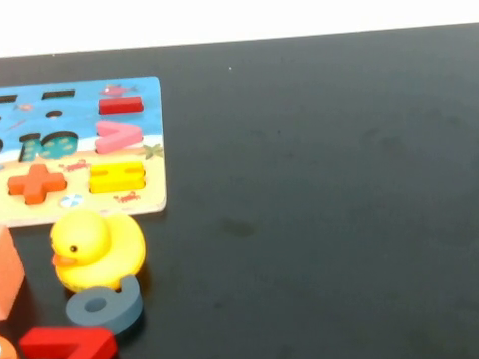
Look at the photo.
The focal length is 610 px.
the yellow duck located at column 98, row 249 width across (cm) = 4
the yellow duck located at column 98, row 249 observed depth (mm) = 298
